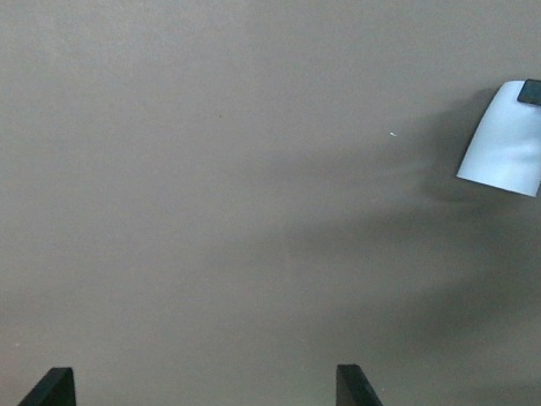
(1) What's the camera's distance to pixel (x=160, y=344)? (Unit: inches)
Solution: Approximately 22.7 inches.
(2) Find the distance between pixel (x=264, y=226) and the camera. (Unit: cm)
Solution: Approximately 53.5 centimetres.
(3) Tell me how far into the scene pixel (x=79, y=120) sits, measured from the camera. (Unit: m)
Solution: Approximately 0.487 metres.
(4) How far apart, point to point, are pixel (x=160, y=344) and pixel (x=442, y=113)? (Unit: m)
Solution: Approximately 0.443 metres.
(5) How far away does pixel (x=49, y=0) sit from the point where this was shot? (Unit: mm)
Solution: Approximately 451 millimetres.
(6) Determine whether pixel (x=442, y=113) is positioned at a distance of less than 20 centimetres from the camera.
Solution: No.
